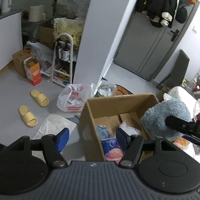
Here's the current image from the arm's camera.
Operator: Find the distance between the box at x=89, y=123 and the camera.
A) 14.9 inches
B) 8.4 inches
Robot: B
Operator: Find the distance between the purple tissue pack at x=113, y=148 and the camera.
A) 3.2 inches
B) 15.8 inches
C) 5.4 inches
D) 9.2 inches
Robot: D
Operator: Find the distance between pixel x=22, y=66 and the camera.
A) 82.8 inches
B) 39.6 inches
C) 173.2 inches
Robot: B
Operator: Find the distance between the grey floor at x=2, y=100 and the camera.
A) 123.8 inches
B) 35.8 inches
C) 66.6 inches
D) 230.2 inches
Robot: B
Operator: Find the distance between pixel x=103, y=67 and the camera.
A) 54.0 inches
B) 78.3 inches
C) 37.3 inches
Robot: C
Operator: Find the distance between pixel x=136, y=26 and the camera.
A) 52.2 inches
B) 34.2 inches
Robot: A
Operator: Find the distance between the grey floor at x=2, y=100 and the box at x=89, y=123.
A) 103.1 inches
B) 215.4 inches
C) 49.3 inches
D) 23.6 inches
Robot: C
